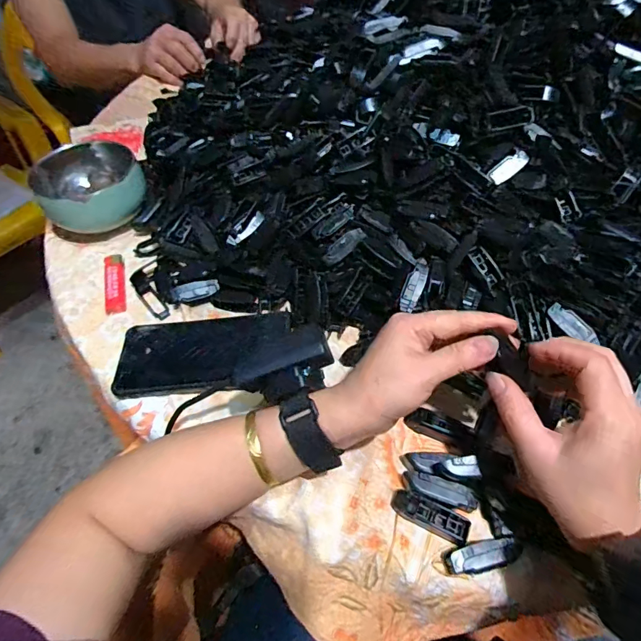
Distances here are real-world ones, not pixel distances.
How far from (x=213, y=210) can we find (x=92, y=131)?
29.3 cm

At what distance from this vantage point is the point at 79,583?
268mm

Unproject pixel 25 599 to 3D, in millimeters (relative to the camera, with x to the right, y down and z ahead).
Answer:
(-178, 169, 252)

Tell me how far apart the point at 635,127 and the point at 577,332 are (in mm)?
232

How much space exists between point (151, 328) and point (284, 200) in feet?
0.627

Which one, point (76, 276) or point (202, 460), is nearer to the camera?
point (202, 460)

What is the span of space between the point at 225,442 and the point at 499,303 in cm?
26.6

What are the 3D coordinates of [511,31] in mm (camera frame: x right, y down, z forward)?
(196, -297, 429)

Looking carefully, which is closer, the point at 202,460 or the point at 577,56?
the point at 202,460

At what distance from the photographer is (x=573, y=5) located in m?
0.419

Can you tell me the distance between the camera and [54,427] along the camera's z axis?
1211mm

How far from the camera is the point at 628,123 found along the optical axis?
0.413 m

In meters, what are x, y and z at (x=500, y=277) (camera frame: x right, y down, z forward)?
(0.164, -0.039, 0.381)

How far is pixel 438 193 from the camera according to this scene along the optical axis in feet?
1.309

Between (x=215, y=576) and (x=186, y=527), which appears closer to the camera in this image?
(x=186, y=527)

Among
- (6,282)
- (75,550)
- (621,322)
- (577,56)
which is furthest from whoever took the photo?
(6,282)

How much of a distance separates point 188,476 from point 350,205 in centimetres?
29.4

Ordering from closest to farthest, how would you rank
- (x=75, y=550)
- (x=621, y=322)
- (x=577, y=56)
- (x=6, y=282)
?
(x=75, y=550), (x=621, y=322), (x=577, y=56), (x=6, y=282)

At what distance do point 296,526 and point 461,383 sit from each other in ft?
0.627

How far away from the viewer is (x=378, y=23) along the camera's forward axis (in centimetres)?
45.8

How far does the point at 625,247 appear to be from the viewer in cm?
39.8

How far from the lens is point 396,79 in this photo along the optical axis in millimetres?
422

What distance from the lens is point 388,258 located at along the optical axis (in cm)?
40.9
